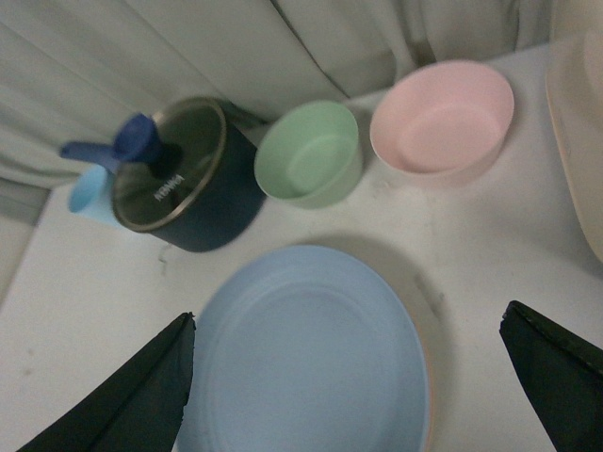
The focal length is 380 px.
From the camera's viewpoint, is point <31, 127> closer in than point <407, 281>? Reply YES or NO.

NO

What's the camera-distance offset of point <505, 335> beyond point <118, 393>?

2.4 cm

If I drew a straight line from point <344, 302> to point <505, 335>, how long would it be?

22.8 cm

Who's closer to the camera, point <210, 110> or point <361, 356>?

point <361, 356>

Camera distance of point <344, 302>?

32.1 cm

